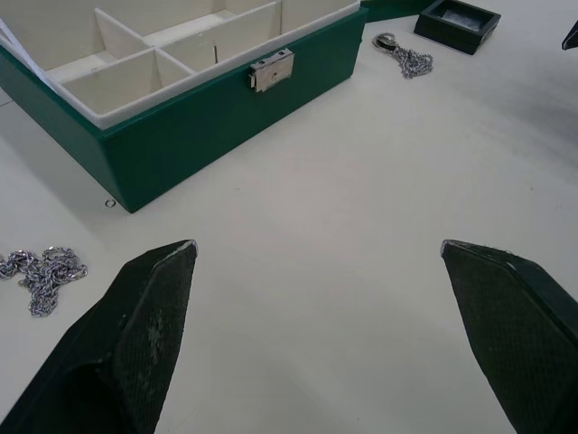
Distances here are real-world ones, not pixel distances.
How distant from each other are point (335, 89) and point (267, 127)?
0.266 ft

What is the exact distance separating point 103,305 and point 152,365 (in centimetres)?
1.5

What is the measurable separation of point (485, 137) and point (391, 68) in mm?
107

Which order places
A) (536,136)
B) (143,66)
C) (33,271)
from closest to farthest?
(33,271) < (143,66) < (536,136)

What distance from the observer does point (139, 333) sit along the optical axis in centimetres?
6.3

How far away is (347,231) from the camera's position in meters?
0.212

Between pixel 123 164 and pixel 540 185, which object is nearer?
pixel 123 164

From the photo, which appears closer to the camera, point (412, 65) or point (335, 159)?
point (335, 159)

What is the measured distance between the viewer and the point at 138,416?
2.43 inches

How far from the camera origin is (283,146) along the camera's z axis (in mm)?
247

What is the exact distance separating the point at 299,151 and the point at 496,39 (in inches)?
11.50

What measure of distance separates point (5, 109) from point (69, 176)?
85mm

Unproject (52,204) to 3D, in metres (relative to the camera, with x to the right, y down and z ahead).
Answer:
(-0.133, -0.006, 0.198)

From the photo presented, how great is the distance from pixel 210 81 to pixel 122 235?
0.096 meters

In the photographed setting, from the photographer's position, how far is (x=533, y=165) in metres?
0.261

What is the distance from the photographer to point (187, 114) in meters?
0.190

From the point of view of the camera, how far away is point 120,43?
0.846 ft

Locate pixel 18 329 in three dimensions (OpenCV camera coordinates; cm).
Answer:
(-12.2, 5.2, 15.8)

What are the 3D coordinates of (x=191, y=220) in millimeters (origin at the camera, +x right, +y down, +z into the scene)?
(-55, 3, 203)

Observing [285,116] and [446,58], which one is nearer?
[285,116]

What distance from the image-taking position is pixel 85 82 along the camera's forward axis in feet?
0.668

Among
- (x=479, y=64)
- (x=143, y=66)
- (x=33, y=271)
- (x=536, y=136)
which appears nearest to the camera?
(x=33, y=271)

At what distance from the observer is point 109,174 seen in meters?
0.178
